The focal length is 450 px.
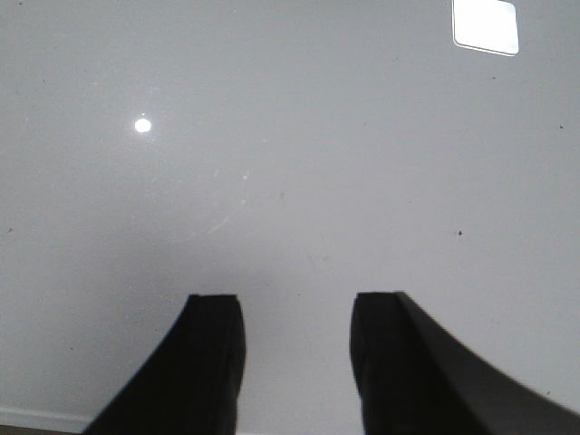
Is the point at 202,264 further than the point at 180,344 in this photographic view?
Yes

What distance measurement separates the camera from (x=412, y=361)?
0.087 meters

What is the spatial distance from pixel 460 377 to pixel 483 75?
0.427 metres

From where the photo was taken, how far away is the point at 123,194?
34.5 cm

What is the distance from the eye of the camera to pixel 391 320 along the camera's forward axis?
0.100 m

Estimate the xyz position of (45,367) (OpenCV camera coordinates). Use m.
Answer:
(-0.157, 0.104, 0.294)

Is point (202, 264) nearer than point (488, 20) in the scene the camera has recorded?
Yes

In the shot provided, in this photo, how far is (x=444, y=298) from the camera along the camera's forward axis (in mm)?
347

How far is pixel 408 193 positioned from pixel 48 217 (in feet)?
0.927

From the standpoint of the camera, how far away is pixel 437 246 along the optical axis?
363 mm

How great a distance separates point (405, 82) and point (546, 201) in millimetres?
164

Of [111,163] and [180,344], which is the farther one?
[111,163]

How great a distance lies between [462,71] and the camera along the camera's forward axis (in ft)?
1.435

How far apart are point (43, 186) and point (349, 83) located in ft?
0.887

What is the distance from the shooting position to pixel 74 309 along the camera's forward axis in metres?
0.309

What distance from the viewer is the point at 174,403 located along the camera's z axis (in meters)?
0.074

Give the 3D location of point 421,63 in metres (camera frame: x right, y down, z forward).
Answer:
(0.130, -0.138, 0.434)

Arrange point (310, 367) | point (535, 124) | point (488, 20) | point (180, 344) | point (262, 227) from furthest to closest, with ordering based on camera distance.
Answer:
point (488, 20)
point (535, 124)
point (262, 227)
point (310, 367)
point (180, 344)

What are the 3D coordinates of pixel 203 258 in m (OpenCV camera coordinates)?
(-0.063, 0.039, 0.334)

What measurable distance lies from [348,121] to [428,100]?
0.083 metres

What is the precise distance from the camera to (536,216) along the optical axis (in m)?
0.386

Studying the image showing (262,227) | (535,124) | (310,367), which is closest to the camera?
(310,367)

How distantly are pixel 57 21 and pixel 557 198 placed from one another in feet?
1.533
